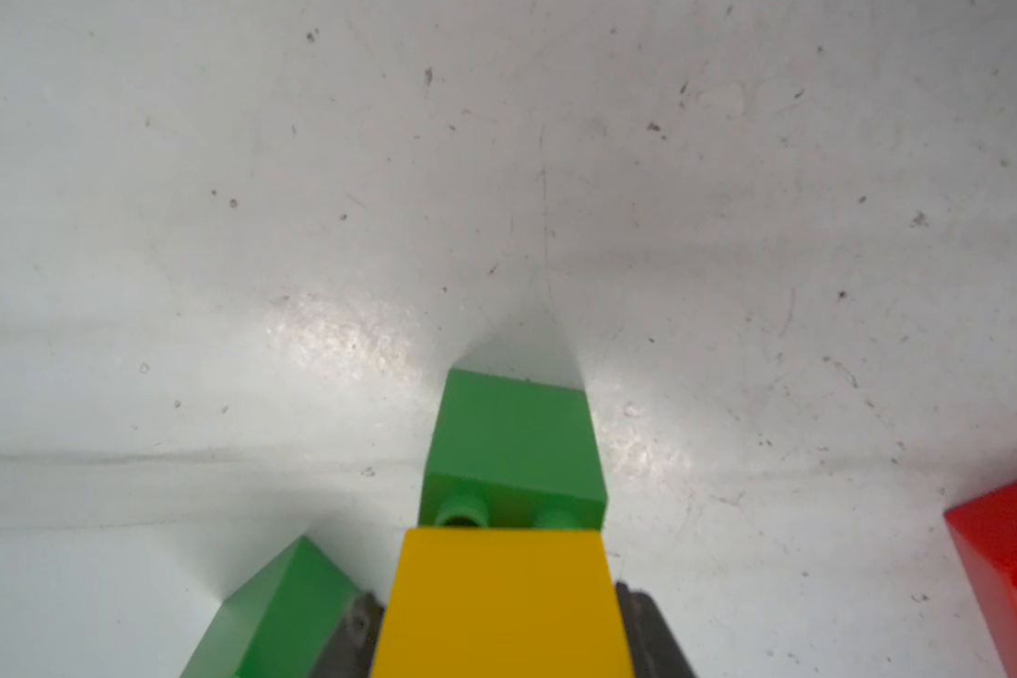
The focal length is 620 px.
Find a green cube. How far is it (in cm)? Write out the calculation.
Position in the image: (511, 473)
Edge pixels: (430, 447), (598, 451)
Size in the image = √((598 − 430)² + (451 − 447)²) = 168 px
Real size ≈ 3.3 cm
Distance = focal length × real size ÷ size in the image = 620 × 3.3 ÷ 168 = 12.2 cm
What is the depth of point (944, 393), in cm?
13.7
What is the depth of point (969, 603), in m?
0.152
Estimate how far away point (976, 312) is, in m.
0.132
